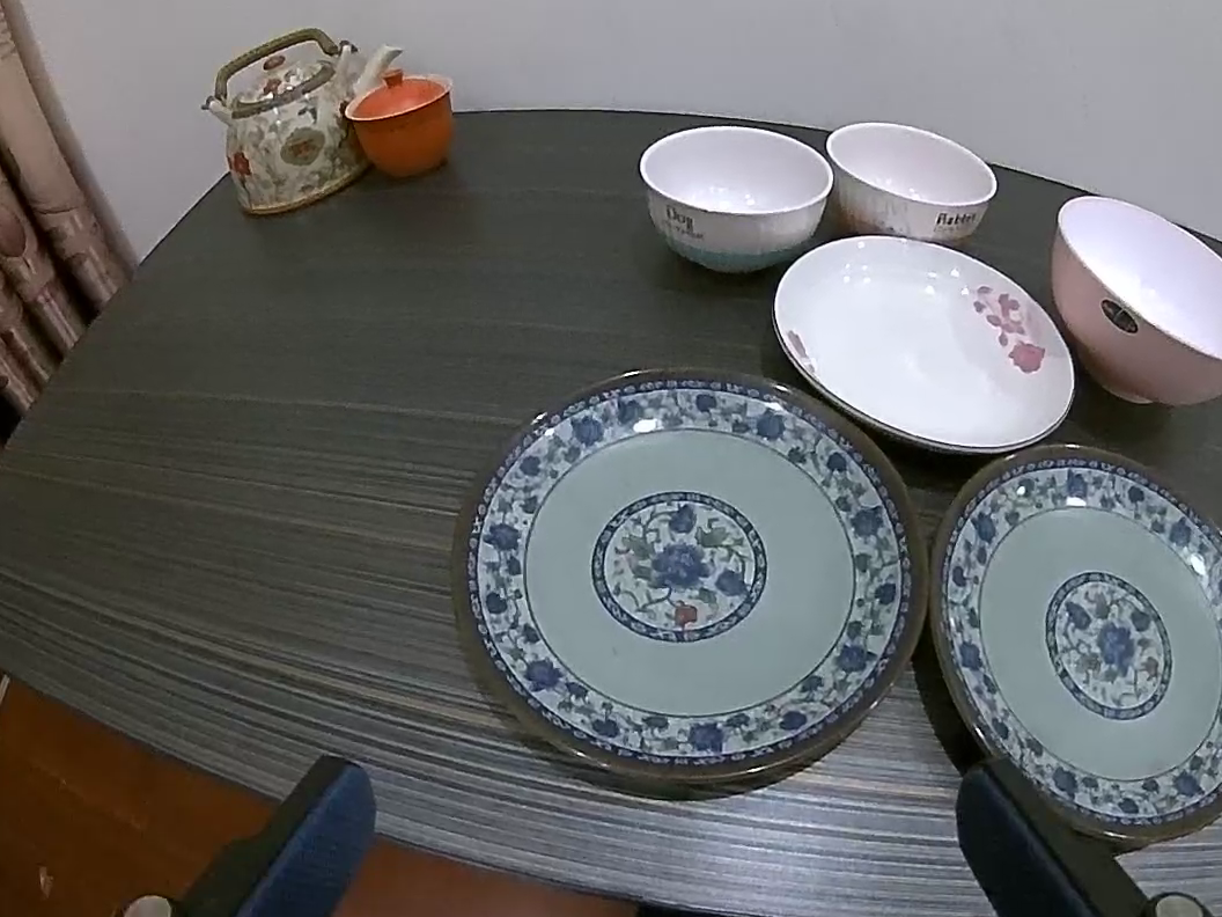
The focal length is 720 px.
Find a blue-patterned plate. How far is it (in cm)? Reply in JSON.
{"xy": [691, 578], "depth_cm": 29.6}
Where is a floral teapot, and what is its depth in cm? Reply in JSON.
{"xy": [280, 97], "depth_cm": 42.2}
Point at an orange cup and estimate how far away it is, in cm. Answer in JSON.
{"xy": [402, 118], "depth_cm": 44.0}
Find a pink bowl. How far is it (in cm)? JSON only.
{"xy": [1128, 259], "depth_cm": 36.2}
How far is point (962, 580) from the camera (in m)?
0.284
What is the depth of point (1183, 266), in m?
0.347
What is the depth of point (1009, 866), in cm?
8.6
